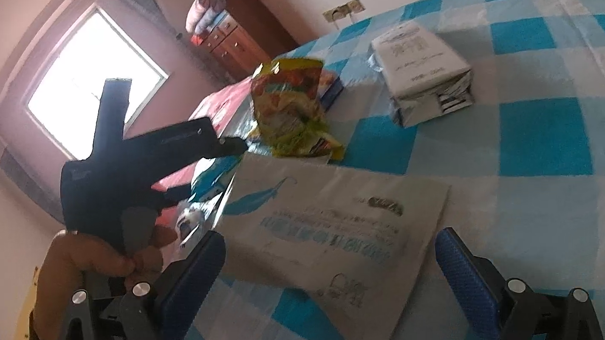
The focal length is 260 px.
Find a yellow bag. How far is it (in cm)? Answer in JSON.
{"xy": [292, 104], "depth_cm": 17.2}
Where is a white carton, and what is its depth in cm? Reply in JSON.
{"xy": [424, 66], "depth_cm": 15.3}
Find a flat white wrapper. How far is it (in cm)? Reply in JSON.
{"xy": [339, 223], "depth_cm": 12.1}
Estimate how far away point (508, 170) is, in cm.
11.4
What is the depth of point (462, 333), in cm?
8.3
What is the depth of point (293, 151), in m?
0.203
